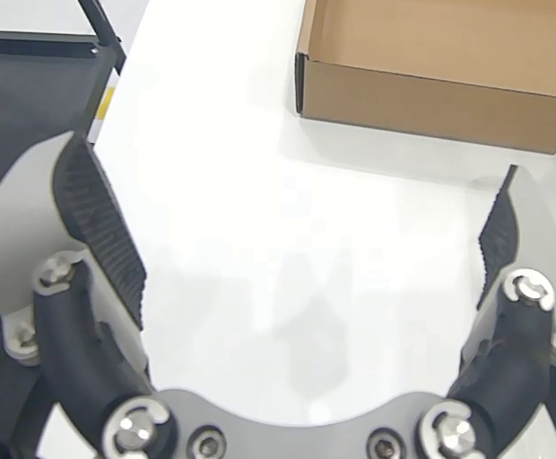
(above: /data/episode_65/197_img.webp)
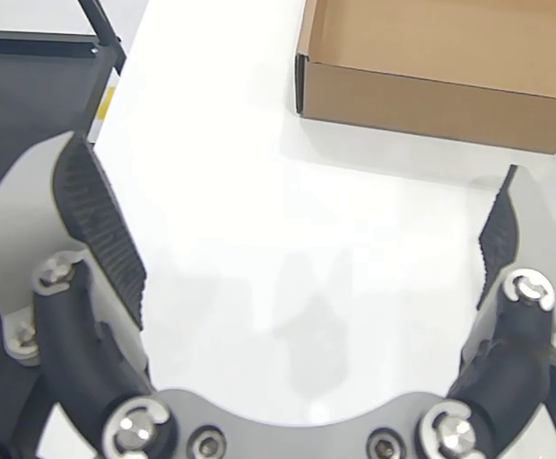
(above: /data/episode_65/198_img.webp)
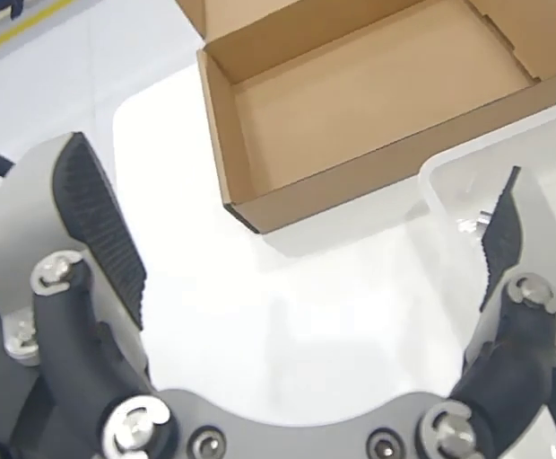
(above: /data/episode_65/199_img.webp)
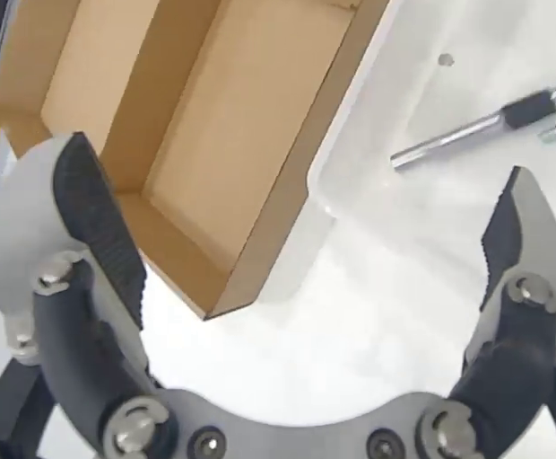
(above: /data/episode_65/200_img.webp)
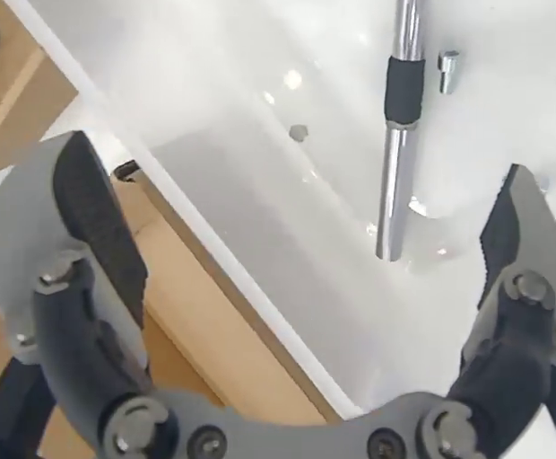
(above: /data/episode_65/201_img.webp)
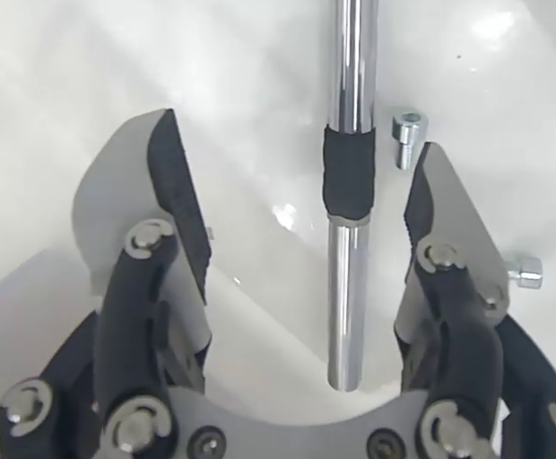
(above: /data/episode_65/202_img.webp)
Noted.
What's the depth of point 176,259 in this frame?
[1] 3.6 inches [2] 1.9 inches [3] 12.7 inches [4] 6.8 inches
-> 1
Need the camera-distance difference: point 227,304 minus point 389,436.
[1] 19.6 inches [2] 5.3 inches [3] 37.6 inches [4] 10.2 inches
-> 2
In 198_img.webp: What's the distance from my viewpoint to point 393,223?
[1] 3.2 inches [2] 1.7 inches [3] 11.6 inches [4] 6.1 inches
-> 3
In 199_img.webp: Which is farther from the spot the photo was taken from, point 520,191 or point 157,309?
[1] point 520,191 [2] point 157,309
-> 2
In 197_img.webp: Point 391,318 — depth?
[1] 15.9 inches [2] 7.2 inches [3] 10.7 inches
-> 3
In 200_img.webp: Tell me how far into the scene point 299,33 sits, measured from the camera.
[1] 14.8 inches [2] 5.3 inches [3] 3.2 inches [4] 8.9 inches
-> 1
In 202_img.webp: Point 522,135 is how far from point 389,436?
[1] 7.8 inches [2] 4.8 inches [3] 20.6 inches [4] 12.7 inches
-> 2
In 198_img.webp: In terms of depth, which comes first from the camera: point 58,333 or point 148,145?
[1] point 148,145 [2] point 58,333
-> 2
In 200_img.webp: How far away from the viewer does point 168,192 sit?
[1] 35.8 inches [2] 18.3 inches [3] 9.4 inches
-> 2
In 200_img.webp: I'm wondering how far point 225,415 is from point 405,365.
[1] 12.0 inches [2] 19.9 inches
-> 1
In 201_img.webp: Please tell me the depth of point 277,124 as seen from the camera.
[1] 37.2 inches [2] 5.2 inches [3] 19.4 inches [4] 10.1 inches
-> 4
